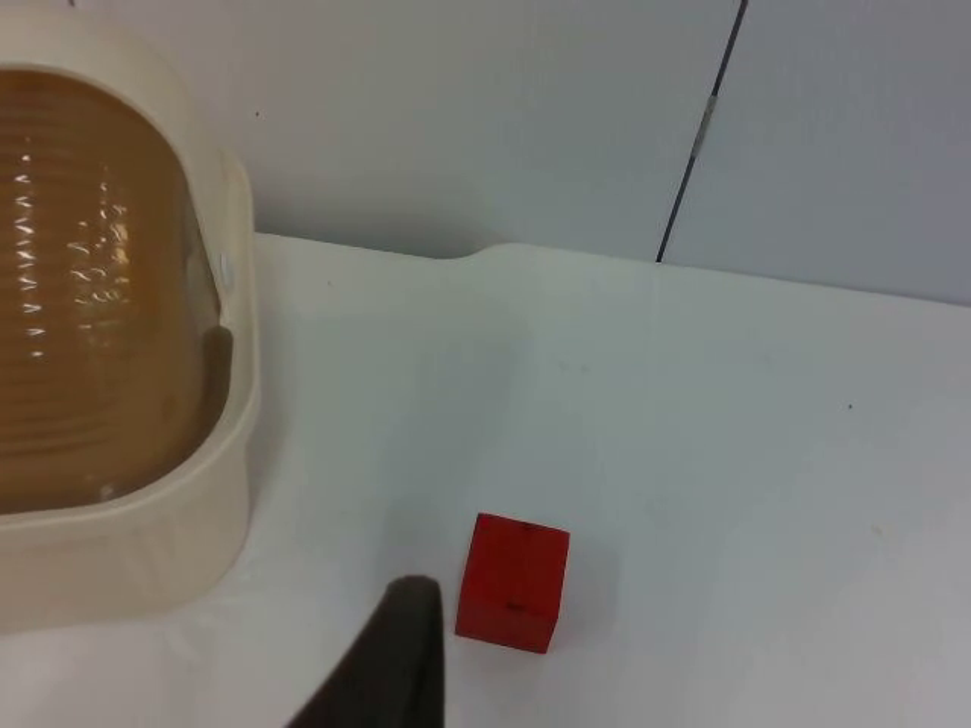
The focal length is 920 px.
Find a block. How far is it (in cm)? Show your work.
Position in the image: (515, 581)
Endpoints: (500, 644), (526, 522)
Apparent size = sqrt((526 - 500)^2 + (644 - 522)^2) = 125 px
Real size ≈ 6.7 cm
Distance = focal length * real size / apparent size = 920 * 6.7 / 125 = 49.3 cm
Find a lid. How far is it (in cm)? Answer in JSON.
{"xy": [84, 302], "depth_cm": 36.9}
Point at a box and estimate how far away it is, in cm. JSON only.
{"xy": [229, 457], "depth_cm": 40.5}
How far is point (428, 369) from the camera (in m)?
0.610
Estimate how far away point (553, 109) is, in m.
0.592
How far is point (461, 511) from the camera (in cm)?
54.5
